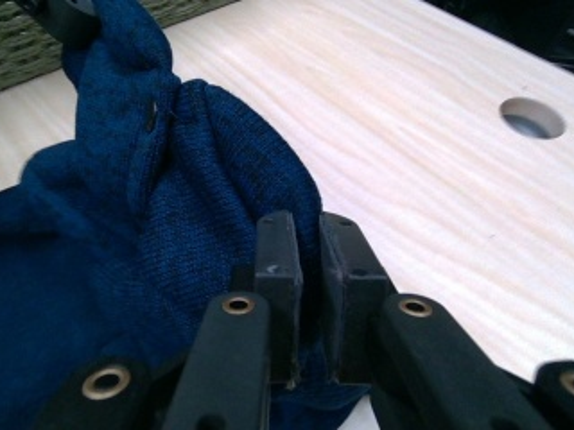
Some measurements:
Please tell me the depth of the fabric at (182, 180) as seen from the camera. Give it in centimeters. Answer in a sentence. I'd estimate 10.7 centimeters.
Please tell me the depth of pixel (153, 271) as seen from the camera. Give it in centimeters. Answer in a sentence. I'd estimate 10.0 centimeters.
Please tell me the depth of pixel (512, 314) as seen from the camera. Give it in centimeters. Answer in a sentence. I'd estimate 22.3 centimeters.
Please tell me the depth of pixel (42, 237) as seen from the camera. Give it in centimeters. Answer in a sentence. I'd estimate 22.3 centimeters.
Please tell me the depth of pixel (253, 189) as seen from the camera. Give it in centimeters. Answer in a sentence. I'd estimate 10.3 centimeters.
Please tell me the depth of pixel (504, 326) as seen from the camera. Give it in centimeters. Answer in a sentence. I'd estimate 21.8 centimeters.
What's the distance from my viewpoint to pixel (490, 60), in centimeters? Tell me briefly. Approximately 37.0 centimeters.
